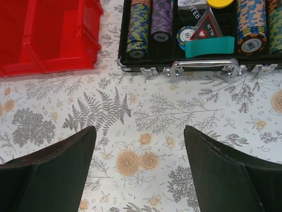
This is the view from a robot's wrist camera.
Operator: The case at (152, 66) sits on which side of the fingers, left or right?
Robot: The answer is right.
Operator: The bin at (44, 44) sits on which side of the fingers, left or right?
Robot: The answer is left.
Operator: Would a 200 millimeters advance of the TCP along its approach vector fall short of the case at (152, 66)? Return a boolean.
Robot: false
